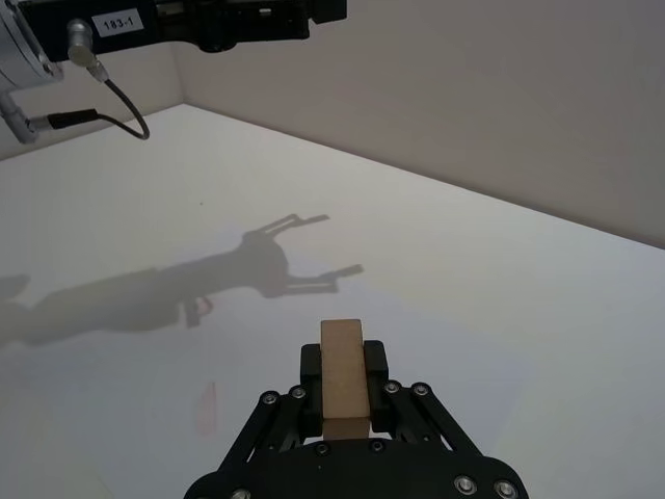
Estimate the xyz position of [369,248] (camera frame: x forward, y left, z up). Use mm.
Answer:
(365, -31, 1)

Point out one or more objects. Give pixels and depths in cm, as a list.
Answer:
- stamp (343, 376): 15.2 cm

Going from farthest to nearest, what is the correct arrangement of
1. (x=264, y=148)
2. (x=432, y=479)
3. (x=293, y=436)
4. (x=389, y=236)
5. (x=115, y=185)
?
1. (x=264, y=148)
2. (x=115, y=185)
3. (x=389, y=236)
4. (x=293, y=436)
5. (x=432, y=479)

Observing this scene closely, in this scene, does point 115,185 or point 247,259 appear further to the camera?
point 115,185

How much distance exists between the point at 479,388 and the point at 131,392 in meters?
0.221

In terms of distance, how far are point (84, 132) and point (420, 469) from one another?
69.8cm

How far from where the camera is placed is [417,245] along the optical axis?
366 mm

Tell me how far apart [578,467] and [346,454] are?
0.583 feet

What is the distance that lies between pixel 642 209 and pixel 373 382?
325 mm

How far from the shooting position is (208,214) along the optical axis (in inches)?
16.61

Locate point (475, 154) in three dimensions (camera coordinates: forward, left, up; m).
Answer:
(0.419, -0.145, 0.098)

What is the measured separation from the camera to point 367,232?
38.6cm

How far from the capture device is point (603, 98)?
32.4 centimetres

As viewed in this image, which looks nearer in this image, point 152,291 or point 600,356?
point 600,356

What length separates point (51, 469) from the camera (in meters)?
0.223

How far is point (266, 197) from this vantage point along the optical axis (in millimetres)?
445

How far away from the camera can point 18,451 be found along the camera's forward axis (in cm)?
23.2

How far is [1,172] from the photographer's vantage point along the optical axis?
52.8 cm
